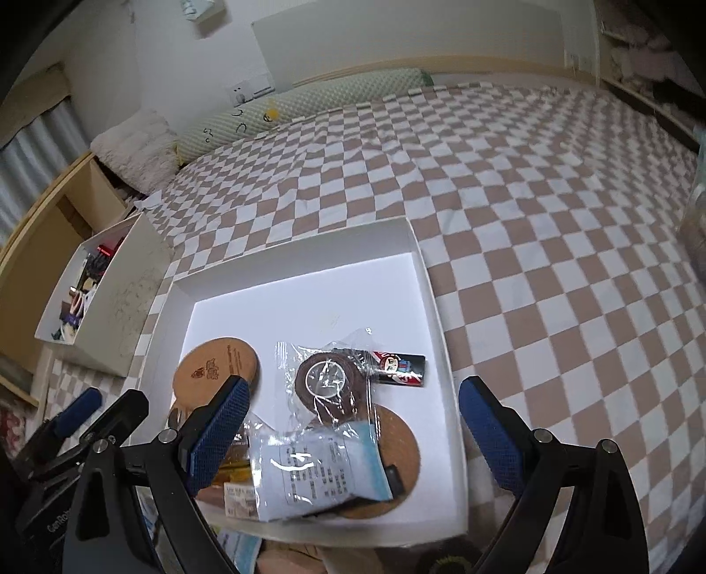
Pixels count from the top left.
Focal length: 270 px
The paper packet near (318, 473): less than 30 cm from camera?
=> yes
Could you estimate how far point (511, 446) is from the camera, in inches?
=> 2.5 in
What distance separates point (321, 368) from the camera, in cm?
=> 19.6 cm
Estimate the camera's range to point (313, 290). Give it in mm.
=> 297 mm
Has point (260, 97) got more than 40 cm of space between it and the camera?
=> yes
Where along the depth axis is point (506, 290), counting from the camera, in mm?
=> 238 mm
